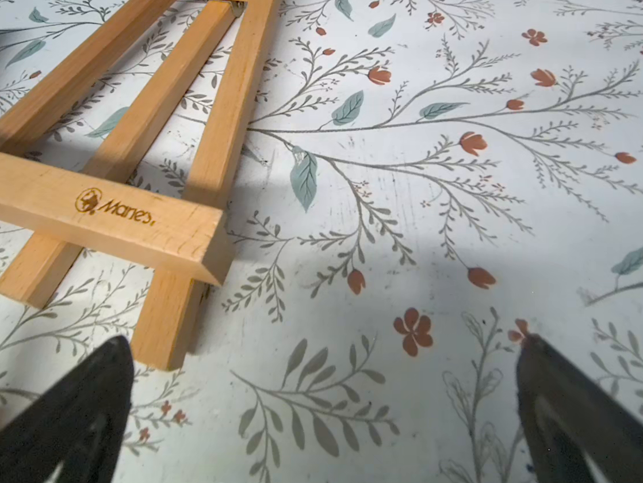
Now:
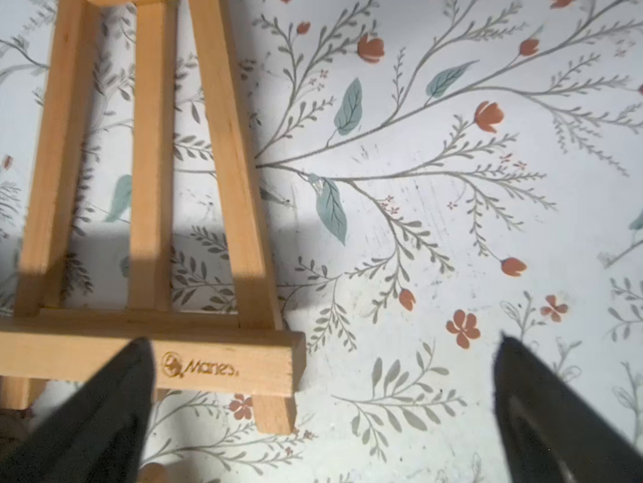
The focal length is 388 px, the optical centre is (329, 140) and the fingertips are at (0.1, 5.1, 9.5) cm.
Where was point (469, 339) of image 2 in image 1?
[418, 346]
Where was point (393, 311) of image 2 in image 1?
[337, 290]
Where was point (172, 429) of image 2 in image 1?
[16, 359]
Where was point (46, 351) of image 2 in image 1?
out of view
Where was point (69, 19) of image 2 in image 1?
out of view
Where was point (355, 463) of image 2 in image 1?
[224, 481]
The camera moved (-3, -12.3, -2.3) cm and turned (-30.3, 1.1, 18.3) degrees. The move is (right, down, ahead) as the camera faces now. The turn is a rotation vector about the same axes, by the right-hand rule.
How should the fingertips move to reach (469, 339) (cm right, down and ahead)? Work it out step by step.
In image 1: (418, 346)
Lens distortion: small
Corrected for the turn = (418, 346) rotated by (30.3, -1.1, -18.3) degrees = (425, 95)
Shift in y = 95 - 339 = -244 px
Pixels from centre = 95 - 140 = -45 px
Depth = (focal length * move down - pixels from centre * move ahead) / shift = (388 * (-12.3) - (-45) * (-2.3)) / (-244) = (-4772.4 - 103.5) / (-244) = -4875.9 / (-244) = 20.0 cm
Right of the camera ~ 7.3 cm
Down from the camera ~ 9.6 cm
From the fingertips = (right, down, depth) - fingertips = (7.3, 9.6, 20.0) - (0.1, 5.1, 9.5) = (7.2, 4.5, 10.5) cm
Between the fingers? no
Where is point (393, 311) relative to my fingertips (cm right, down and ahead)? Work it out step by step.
In image 1: (337, 290)
Lens distortion: small
Corrected for the turn = (337, 290) rotated by (30.3, -1.1, -18.3) degrees = (341, 72)
Shift in y = 72 - 311 = -239 px
Pixels from centre = 72 - 140 = -68 px
Depth = (focal length * move down - pixels from centre * move ahead) / shift = (388 * (-12.3) - (-68) * (-2.3)) / (-239) = (-4772.4 - 156.4) / (-239) = -4928.8 / (-239) = 20.6 cm
Right of the camera ~ 3.4 cm
Down from the camera ~ 8.5 cm
From the fingertips = (right, down, depth) - fingertips = (3.4, 8.5, 20.6) - (0.1, 5.1, 9.5) = (3.3, 3.4, 11.1) cm
Between the fingers? no
